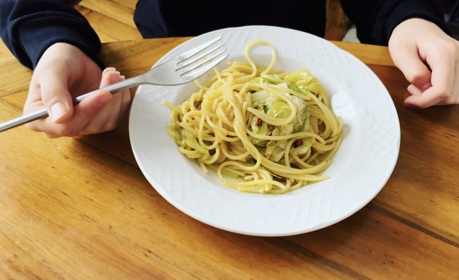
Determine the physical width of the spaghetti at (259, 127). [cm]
17.3

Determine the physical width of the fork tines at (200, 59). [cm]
2.7

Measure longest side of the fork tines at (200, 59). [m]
0.055

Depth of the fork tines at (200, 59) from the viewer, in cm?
40.8

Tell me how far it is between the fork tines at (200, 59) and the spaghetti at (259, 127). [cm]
10.1

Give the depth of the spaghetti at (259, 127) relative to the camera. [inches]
14.7

